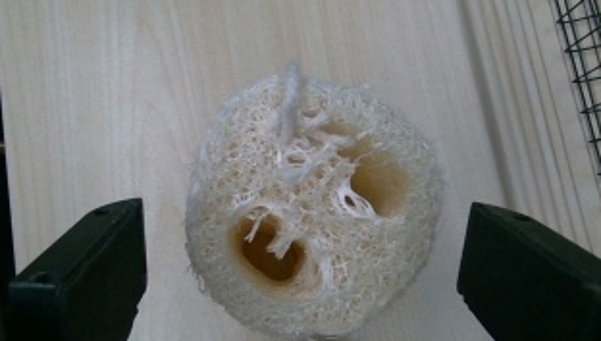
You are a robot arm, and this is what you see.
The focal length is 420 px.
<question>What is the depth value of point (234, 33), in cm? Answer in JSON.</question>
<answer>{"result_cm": 18.7}</answer>
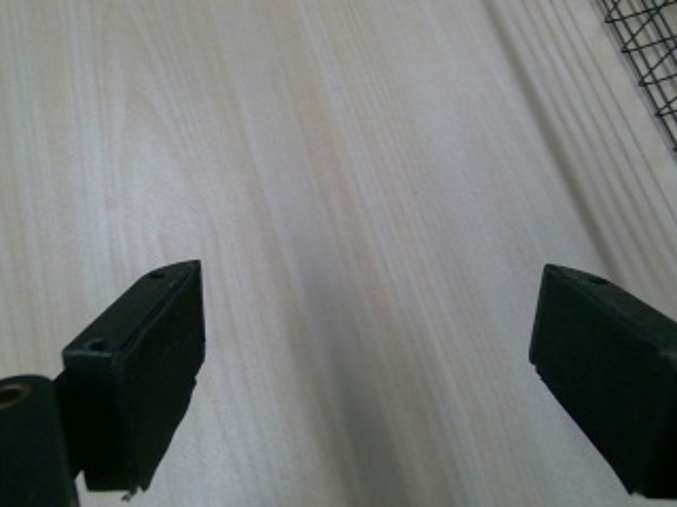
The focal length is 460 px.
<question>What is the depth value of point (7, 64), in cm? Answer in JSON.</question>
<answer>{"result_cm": 17.7}</answer>
